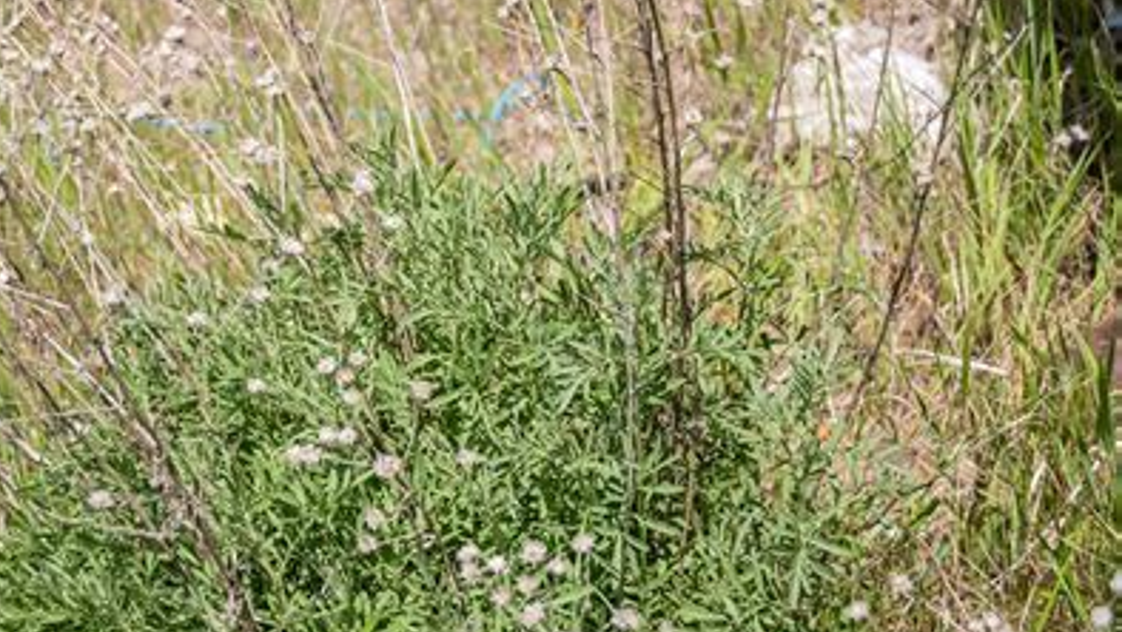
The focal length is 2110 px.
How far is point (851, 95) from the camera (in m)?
4.371
